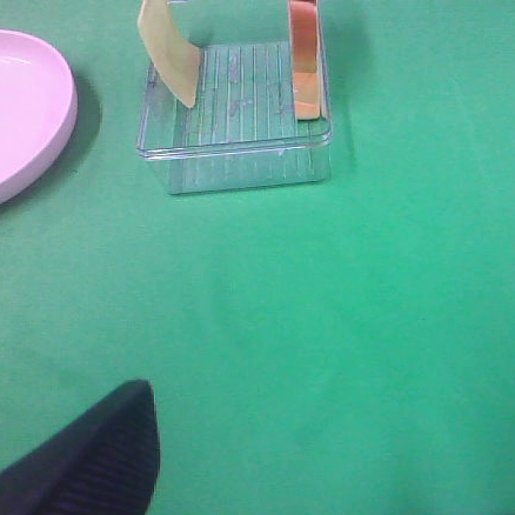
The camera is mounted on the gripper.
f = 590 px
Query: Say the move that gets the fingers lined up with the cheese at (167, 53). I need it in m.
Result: 0.123 m left, then 0.058 m up
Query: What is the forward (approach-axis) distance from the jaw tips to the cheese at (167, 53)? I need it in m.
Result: 0.397 m
